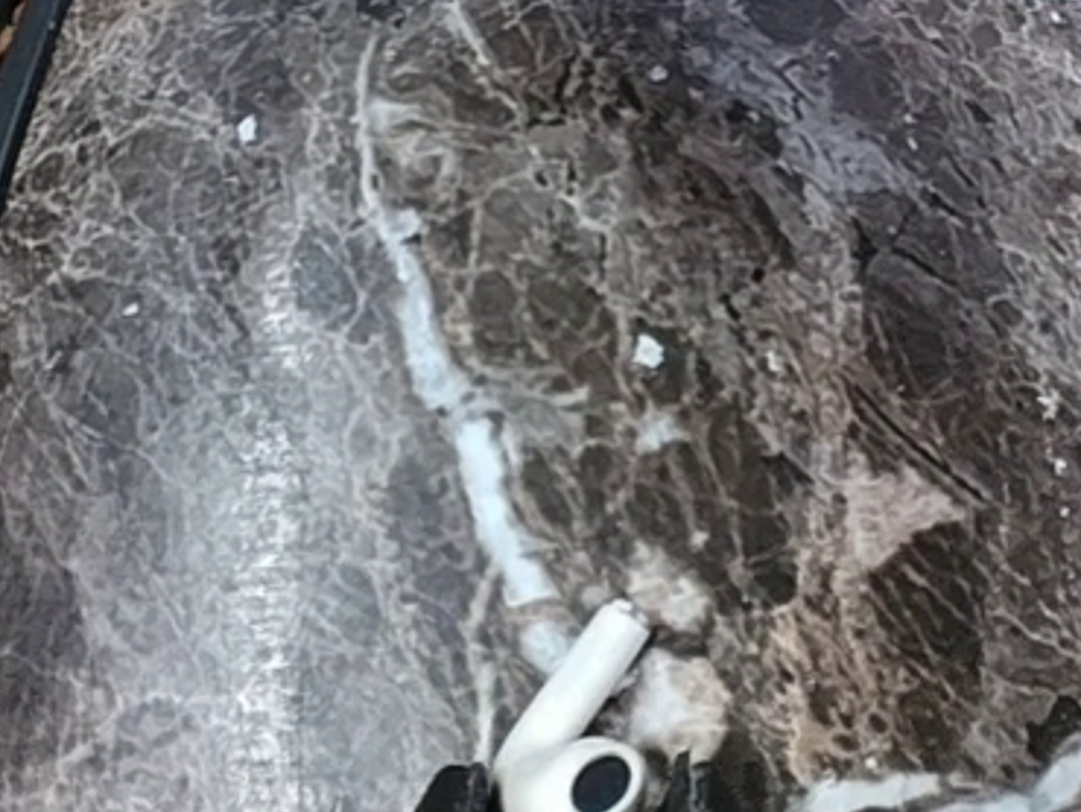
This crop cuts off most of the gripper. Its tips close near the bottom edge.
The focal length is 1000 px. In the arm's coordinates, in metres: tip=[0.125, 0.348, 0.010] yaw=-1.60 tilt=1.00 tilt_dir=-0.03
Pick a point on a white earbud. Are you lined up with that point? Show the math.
White earbud: at (574, 793)
Where the gripper would land if it went straight down: (577, 808)
Offset right in the picture ~ 0.000 m
Offset up in the picture ~ 0.001 m
Picture right, in the arm's axes = (cos(yaw), sin(yaw)) = (cos(-1.60), sin(-1.60)) = (-0.029, -1.000)
Picture up, in the arm's axes = (-sin(yaw), cos(yaw)) = (1.000, -0.029)
Move = offset right * picture right + offset up * picture up = 0.000 * (-0.029, -1.000) + 0.001 * (1.000, -0.029) = (0.001, 0.000) m
New position = tip + move = (0.125, 0.348) + (0.001, 0.000) = (0.126, 0.348) m
Length of the move = sqrt(0.001**2 + 0.000**2) = 0.001 m
Lined up (within 0.02 m)? 0.001 < 0.02, so yes
